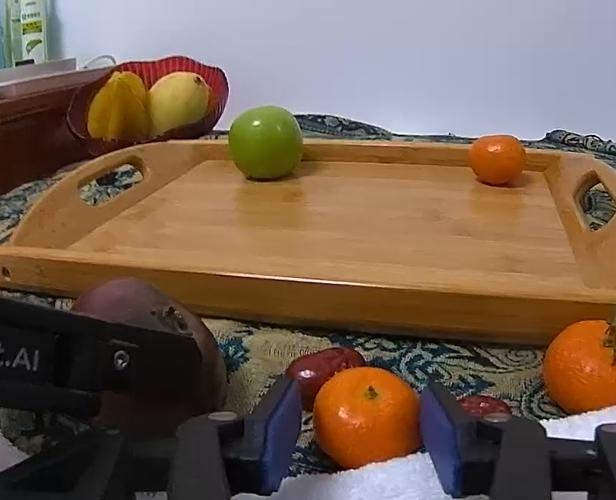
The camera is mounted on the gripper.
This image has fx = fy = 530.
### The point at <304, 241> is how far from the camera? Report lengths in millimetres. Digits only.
307

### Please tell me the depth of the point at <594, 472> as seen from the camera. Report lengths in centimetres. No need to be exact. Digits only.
8

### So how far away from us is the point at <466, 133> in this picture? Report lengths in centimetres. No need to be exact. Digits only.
78

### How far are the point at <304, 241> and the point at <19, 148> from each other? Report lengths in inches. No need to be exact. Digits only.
21

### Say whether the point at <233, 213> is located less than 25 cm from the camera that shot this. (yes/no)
no

